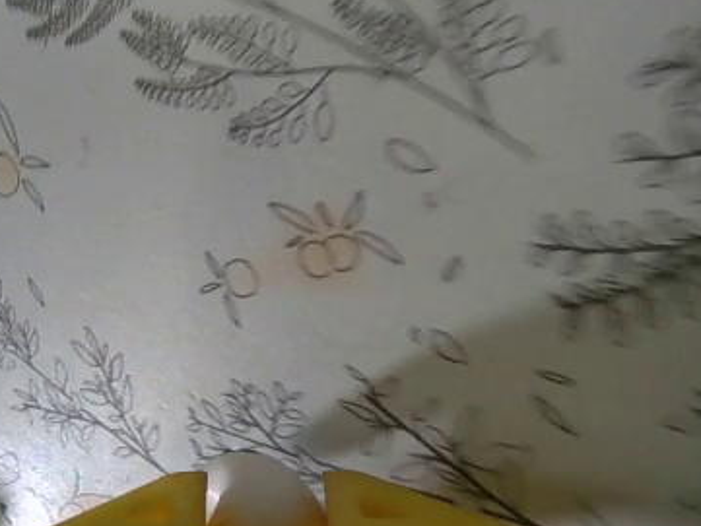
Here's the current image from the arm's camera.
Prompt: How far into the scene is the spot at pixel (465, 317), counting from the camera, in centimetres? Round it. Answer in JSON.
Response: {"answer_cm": 9}

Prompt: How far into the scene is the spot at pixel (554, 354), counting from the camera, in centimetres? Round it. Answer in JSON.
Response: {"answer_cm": 9}

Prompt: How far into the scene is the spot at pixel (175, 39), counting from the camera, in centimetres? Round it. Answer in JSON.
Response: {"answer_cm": 11}

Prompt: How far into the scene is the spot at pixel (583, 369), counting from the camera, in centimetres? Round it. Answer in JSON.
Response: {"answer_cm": 9}

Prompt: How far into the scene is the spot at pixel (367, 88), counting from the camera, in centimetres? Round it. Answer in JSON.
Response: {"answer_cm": 9}

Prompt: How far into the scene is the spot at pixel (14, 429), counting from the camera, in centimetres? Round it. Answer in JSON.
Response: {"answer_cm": 14}

